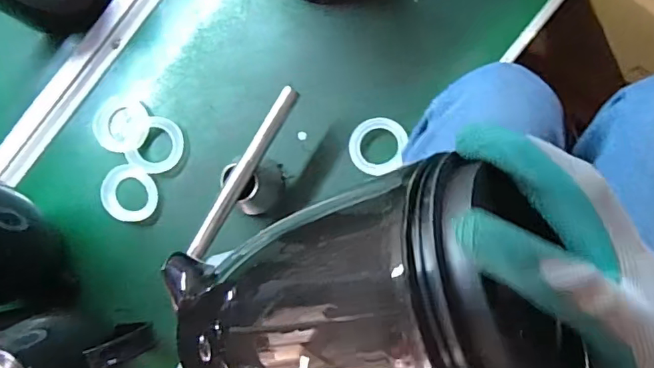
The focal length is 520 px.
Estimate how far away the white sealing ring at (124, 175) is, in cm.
54.6
